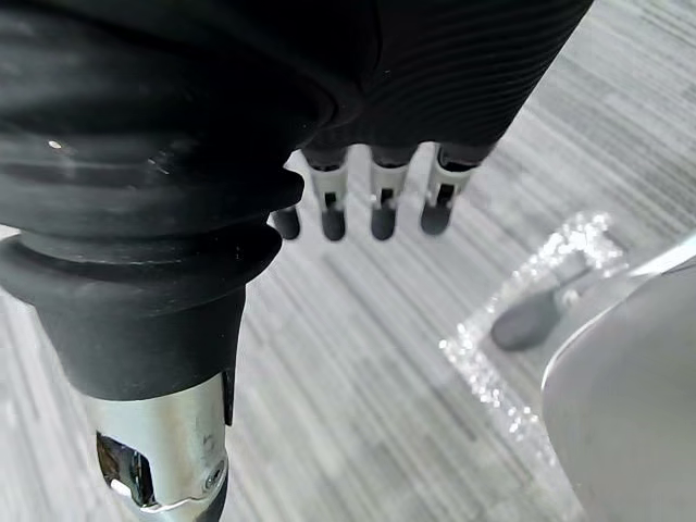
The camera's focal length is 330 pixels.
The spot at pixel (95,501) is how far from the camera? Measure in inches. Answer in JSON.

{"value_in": 29.9}

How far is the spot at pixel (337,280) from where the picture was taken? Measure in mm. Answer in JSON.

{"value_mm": 603}

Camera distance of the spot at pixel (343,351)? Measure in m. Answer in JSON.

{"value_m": 0.581}

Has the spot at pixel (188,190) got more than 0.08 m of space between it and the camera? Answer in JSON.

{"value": false}

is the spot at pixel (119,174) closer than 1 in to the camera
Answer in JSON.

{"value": false}

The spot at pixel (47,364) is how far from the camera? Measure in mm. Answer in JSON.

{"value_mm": 886}

